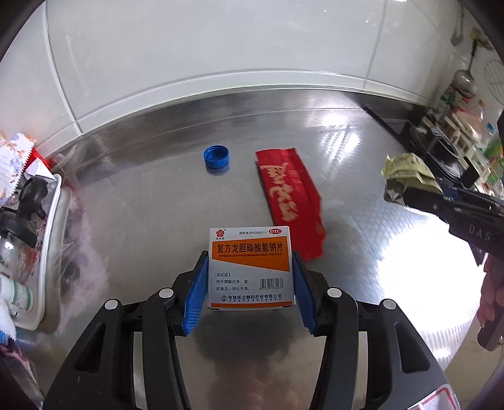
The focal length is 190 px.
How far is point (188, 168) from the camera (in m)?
0.228
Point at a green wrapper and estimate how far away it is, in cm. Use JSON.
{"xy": [406, 173], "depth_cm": 12.0}
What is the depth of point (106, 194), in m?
0.203
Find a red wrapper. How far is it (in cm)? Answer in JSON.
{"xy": [289, 198], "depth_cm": 19.0}
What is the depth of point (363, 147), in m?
0.274
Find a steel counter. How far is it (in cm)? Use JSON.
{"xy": [141, 205], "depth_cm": 19.6}
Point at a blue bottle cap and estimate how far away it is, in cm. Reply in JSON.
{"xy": [216, 156], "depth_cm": 23.4}
